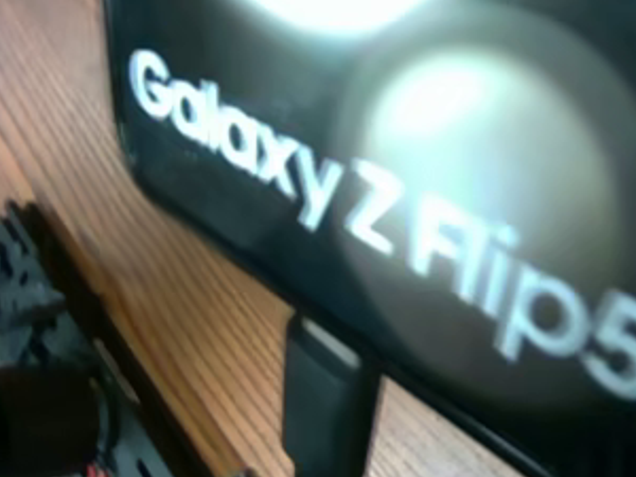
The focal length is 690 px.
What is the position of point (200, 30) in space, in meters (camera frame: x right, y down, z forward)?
(-0.010, -0.019, 0.063)

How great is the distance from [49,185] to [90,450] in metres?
0.187

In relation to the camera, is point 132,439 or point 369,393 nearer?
point 369,393

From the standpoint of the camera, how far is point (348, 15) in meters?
0.050

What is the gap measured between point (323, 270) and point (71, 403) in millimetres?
317

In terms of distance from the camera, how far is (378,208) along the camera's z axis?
0.174 feet

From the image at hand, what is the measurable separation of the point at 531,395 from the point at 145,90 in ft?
0.163

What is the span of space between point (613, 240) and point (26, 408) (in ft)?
1.077

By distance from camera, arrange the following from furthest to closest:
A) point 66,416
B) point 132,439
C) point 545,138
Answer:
point 132,439 > point 66,416 > point 545,138

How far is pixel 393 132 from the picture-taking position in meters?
0.050

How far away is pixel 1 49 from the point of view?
0.500 m

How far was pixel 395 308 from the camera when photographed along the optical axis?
0.178 feet

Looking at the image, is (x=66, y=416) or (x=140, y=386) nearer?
(x=66, y=416)

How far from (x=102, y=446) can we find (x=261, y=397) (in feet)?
0.284

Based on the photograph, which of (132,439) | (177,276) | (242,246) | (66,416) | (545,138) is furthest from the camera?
(177,276)

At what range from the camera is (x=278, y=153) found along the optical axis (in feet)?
0.199

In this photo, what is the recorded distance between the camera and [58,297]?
0.402 meters

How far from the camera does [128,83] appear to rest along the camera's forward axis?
0.075 metres

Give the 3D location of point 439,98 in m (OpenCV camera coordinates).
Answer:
(0.008, -0.009, 0.046)

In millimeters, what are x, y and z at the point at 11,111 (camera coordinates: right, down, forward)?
(-209, -87, 489)

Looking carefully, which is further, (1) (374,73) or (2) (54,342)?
(2) (54,342)

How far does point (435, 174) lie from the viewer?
0.048m
